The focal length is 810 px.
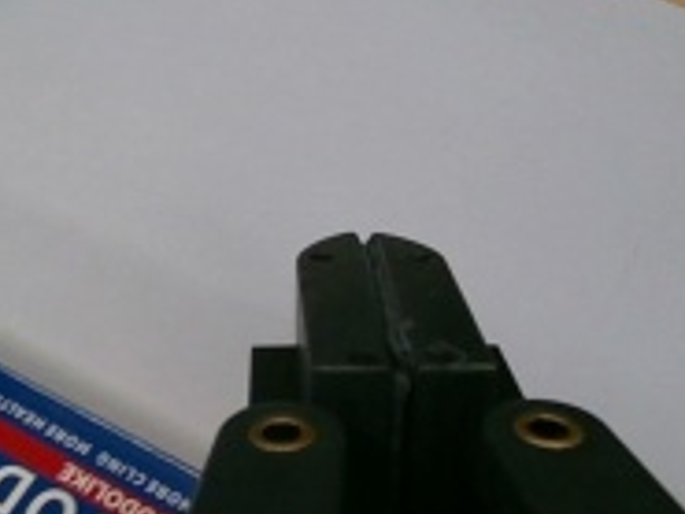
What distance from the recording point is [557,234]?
0.262 m

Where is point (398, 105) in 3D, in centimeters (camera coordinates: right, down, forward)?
(1.9, -5.5, 29.0)

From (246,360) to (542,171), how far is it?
0.119m

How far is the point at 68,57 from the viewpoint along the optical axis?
0.982 ft

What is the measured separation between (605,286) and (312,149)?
4.14 inches

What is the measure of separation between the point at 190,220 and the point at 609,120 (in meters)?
0.150

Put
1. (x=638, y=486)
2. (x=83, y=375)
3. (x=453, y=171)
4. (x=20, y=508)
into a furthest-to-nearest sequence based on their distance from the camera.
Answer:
(x=453, y=171), (x=83, y=375), (x=20, y=508), (x=638, y=486)

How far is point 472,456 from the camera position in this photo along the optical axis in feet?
0.263

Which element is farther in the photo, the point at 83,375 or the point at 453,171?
the point at 453,171

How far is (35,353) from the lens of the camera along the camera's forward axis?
0.759ft

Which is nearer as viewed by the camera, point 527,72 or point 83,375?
point 83,375

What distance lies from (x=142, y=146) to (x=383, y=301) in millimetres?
202

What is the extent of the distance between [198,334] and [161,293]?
0.019 m

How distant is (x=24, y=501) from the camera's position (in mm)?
154

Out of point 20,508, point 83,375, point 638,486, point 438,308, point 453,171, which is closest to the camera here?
point 638,486

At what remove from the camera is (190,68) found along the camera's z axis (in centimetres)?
29.8

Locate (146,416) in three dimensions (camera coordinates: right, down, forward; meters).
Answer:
(-0.055, 0.044, 0.223)

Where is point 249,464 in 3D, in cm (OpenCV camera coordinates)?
(-0.8, 1.7, 6.7)

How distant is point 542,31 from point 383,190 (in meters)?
0.100

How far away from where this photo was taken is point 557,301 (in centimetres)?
24.9

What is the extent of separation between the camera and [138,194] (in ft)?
0.869

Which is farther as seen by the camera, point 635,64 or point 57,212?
point 635,64

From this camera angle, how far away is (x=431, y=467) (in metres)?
0.080
